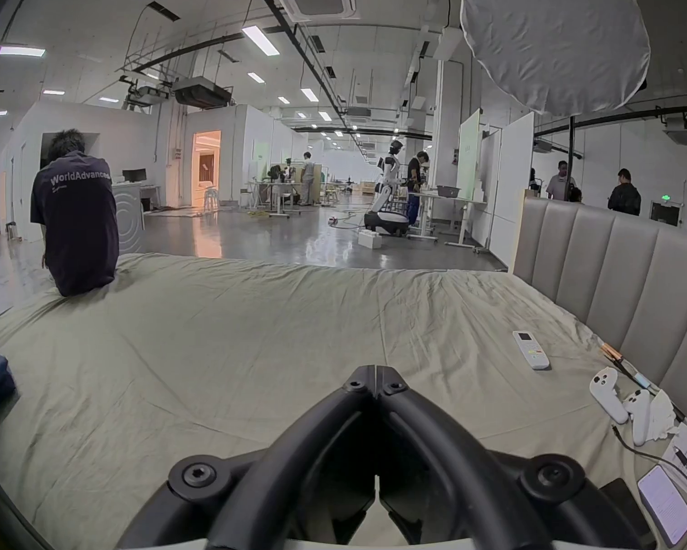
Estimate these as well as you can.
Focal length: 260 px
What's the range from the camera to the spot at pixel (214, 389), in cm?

38.5 cm

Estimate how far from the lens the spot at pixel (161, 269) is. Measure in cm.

90.4 cm

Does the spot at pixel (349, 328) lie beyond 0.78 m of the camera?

No

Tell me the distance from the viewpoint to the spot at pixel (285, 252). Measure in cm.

310.1 cm

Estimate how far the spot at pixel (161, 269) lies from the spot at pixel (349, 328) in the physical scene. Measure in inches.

32.9 in

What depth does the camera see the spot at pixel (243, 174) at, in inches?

250.4 in

